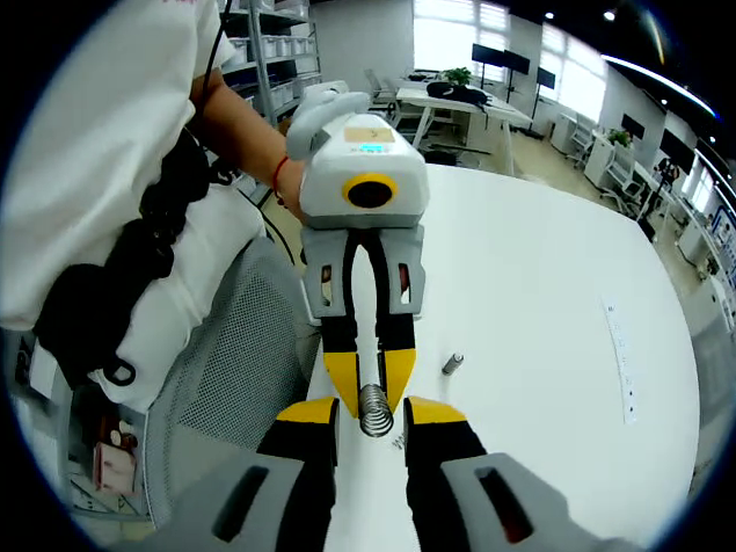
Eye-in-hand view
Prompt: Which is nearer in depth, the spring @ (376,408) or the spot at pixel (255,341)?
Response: Pretty sure it's the spring @ (376,408).

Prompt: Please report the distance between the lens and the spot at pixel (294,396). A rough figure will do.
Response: That's 34 cm.

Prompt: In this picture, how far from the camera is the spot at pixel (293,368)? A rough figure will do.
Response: 34 cm or so.

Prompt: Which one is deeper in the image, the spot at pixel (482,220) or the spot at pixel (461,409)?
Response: the spot at pixel (482,220)

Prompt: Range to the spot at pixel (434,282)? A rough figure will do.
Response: It's about 41 cm away.

